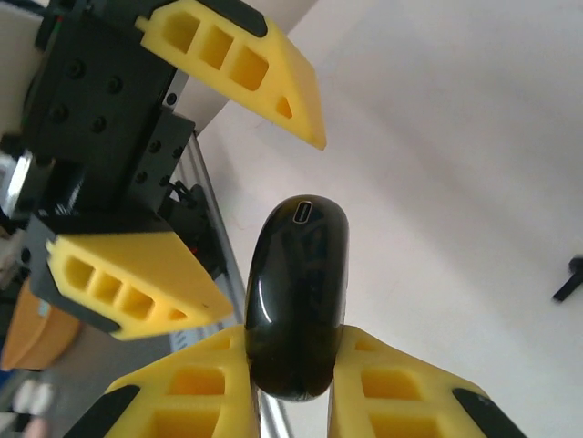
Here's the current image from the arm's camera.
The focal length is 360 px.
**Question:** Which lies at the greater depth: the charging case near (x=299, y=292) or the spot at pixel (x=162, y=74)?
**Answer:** spot at pixel (x=162, y=74)

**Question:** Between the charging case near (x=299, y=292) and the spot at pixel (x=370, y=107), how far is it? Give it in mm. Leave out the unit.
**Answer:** 385

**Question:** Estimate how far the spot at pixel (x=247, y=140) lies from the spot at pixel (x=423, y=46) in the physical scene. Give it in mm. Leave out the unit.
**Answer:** 281

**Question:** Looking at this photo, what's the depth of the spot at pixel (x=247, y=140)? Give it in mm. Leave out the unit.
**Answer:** 564

